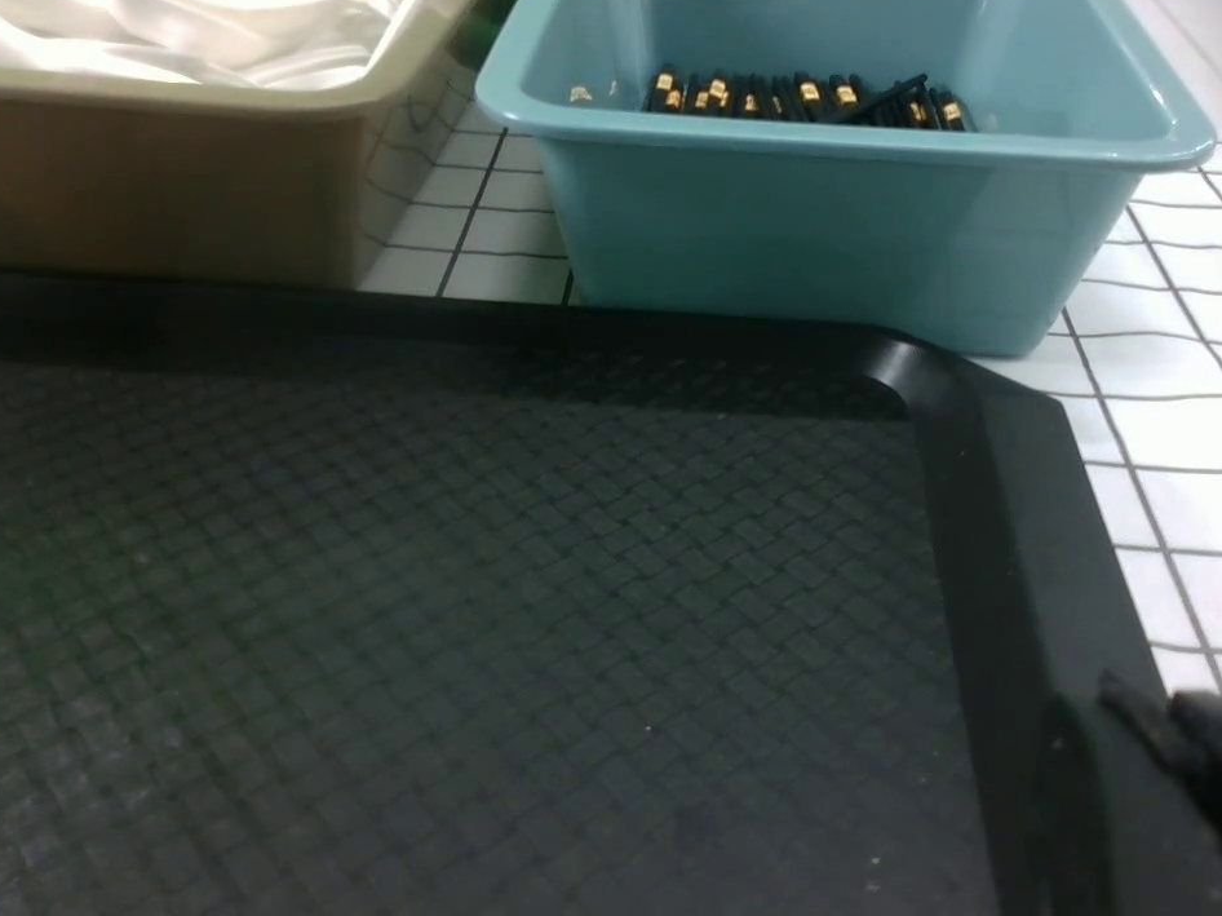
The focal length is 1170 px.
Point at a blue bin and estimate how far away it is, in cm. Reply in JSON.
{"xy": [922, 233], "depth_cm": 39.8}
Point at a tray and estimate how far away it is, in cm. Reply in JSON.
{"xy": [441, 607], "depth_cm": 32.0}
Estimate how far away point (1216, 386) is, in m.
0.438
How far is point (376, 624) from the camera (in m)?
0.314
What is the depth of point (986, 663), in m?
0.301
